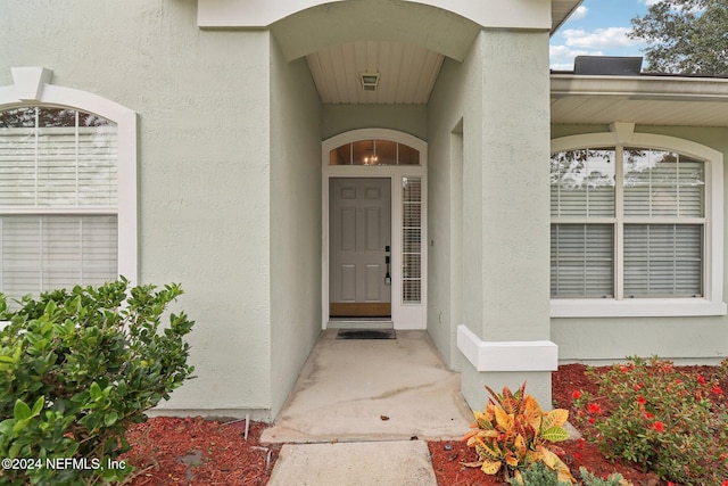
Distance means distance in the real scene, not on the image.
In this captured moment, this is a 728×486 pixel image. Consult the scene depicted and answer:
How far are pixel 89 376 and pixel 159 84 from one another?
7.17 ft

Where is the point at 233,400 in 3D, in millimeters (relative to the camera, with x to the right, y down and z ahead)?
(-994, 1198, 2715)

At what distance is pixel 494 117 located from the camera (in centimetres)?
270

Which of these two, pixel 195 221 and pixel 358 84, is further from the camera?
pixel 358 84

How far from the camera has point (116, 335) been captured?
1.82 meters

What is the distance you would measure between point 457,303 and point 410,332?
1.58m

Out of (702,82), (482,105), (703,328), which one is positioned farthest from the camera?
(703,328)

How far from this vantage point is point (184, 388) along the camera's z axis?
2.70 meters

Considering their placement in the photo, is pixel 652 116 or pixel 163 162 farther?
pixel 652 116

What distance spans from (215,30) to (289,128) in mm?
929

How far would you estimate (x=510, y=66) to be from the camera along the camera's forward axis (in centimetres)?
271

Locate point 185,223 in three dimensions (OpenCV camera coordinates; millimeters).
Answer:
(-1371, -149, 2740)

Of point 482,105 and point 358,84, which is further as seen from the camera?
point 358,84

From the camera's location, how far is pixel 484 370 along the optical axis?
8.68ft

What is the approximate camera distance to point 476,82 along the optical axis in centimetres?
283

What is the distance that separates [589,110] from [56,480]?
4.84 meters

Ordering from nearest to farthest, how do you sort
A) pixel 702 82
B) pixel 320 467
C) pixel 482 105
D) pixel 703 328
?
1. pixel 320 467
2. pixel 482 105
3. pixel 702 82
4. pixel 703 328

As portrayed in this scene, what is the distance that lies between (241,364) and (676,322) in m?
4.64

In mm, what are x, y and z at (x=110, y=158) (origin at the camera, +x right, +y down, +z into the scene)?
(-2012, -669, 2828)

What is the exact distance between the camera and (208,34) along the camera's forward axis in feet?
9.02

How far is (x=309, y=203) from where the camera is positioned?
4387mm

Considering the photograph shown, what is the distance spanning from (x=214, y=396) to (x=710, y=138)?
19.0 ft

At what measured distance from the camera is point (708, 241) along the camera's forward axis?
4.07 m
